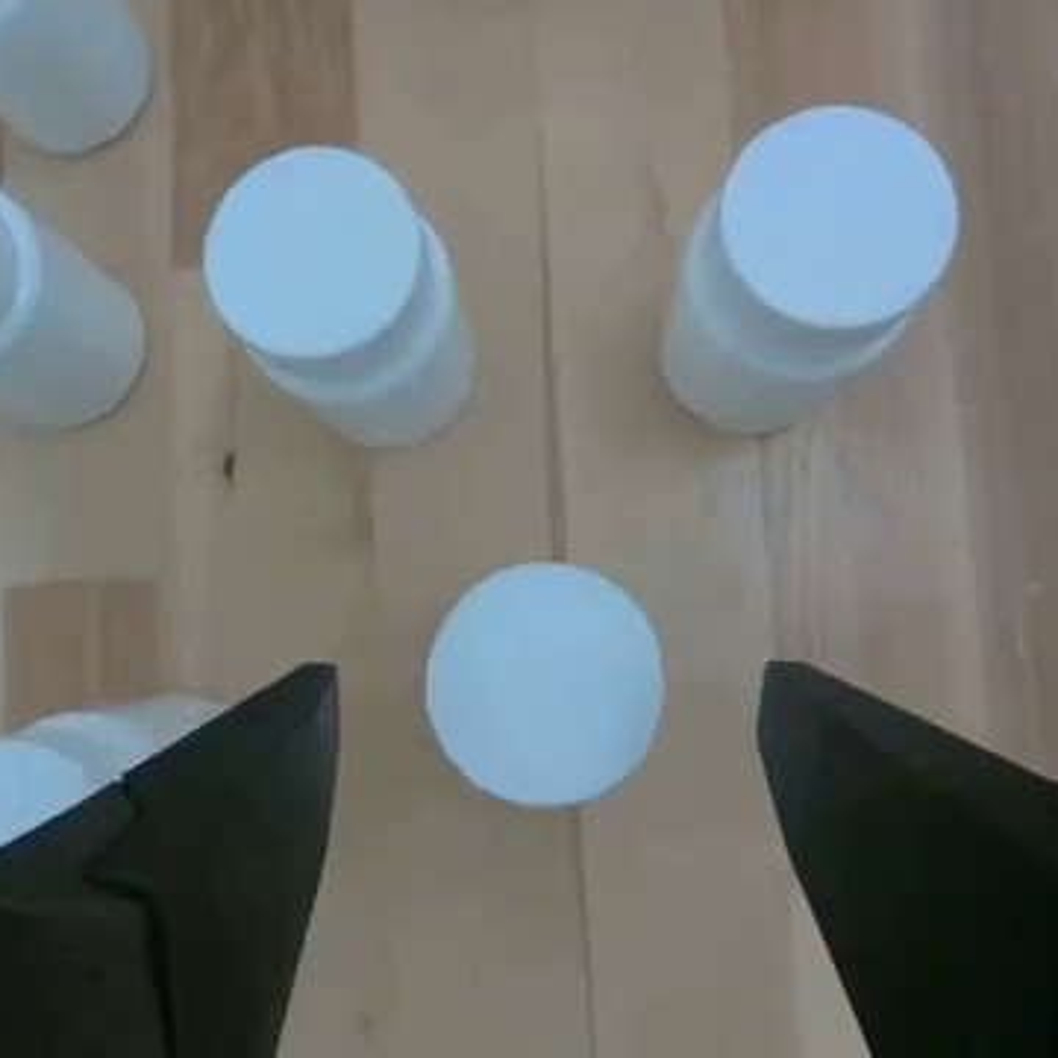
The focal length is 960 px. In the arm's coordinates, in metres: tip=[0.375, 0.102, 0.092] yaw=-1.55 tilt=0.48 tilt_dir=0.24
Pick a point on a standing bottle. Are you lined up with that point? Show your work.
Standing bottle: pixel (542, 683)
Where the gripper would land: (557, 683)
Offset right in the picture ≈ -0.003 m
Offset up in the picture ≈ 0.000 m
Picture right, in the arm's axes = (cos(yaw), sin(yaw)) = (cos(-1.55), sin(-1.55)) = (0.021, -1.000)
Picture up, in the arm's axes = (-sin(yaw), cos(yaw)) = (1.000, 0.021)
Move = offset right × picture right + offset up × picture up = -0.003 × (0.021, -1.000) + 0.000 × (1.000, 0.021) = (0.000, 0.003) m
New position = tip + move = (0.375, 0.102) + (0.000, 0.003) = (0.375, 0.105) m
Length of the move = √(0.000² + 0.003²) = 0.003 m
Lined up (within 0.02 m)? 0.003 < 0.02, so yes
